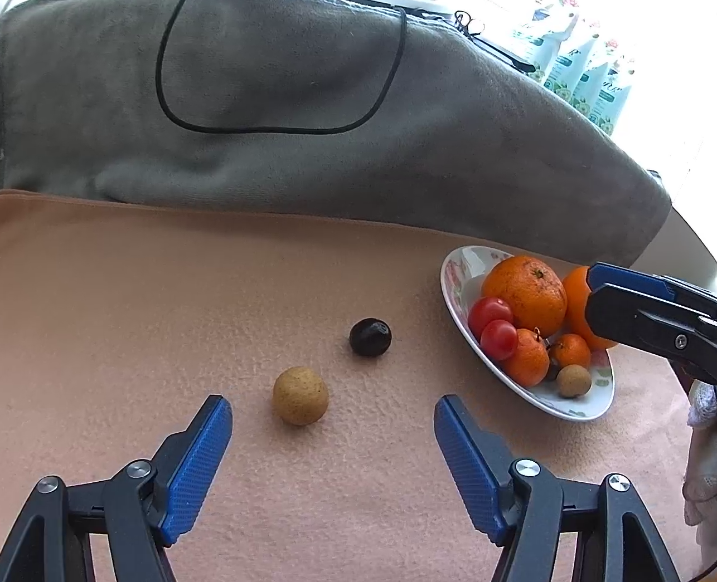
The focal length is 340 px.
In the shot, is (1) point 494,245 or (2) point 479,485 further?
(1) point 494,245

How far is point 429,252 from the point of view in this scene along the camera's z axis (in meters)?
0.31

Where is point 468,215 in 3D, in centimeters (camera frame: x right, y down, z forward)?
(10.7, -7.4, 31.5)

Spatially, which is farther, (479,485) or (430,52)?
(430,52)

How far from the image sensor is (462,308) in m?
0.24

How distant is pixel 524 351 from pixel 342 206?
0.17m

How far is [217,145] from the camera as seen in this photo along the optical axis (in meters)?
0.22

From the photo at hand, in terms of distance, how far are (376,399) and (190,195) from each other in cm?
19.7

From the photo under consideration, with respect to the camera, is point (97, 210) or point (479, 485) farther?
point (97, 210)

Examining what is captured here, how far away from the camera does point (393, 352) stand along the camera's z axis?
214 mm

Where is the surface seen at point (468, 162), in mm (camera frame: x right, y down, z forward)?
(92, -108, 262)

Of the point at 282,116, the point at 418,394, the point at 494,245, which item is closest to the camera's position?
the point at 418,394

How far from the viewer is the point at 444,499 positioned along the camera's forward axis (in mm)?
148

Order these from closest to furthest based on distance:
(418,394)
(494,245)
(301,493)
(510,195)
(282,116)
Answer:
(301,493)
(418,394)
(282,116)
(510,195)
(494,245)

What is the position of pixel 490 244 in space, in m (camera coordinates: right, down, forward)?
(0.143, -0.051, 0.350)

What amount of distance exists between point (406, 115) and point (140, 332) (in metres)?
0.23

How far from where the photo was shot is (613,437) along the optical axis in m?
0.21

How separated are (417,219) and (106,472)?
0.29m

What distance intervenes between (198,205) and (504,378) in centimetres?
24.3

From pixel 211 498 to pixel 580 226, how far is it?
452mm

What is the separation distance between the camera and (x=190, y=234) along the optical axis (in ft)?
0.77

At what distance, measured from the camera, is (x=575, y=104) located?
0.43 metres

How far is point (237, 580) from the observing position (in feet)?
0.31
